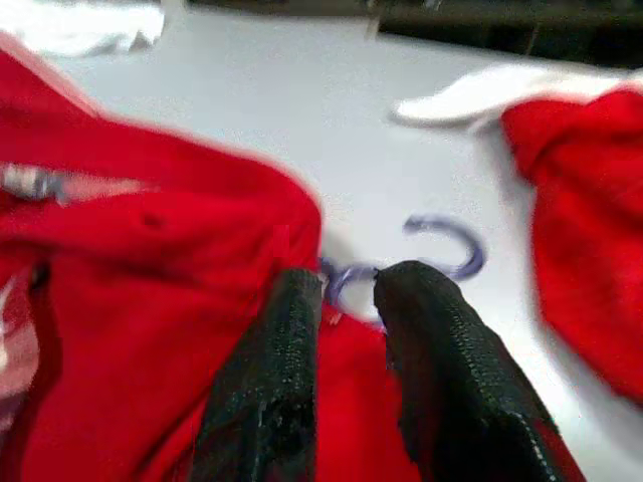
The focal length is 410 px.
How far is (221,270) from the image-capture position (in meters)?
0.14

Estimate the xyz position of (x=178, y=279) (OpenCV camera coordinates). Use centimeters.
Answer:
(-5.0, 1.6, 14.0)

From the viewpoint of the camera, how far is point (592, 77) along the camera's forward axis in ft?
1.16

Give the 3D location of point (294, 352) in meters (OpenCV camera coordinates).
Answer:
(-0.005, 0.020, 0.067)

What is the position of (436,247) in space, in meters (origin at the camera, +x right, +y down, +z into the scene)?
(0.071, 0.008, 0.251)

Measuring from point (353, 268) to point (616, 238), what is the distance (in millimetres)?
139

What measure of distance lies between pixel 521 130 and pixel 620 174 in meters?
0.09

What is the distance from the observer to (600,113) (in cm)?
28.0

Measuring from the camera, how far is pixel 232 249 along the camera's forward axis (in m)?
0.14

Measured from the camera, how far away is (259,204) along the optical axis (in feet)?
0.49

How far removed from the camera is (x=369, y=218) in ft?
0.89

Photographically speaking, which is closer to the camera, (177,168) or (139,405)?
(139,405)

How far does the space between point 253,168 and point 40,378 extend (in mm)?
118

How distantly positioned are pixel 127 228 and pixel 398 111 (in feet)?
1.02

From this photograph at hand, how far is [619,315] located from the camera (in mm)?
181

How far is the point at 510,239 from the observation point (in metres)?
0.26

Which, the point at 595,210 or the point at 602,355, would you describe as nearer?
the point at 602,355

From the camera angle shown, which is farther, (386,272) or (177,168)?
(177,168)

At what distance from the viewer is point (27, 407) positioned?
11.0 centimetres

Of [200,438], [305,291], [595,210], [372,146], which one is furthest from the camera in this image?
[372,146]

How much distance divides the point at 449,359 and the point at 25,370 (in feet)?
0.41

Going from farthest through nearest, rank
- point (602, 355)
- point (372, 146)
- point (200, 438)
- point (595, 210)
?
point (372, 146)
point (595, 210)
point (602, 355)
point (200, 438)
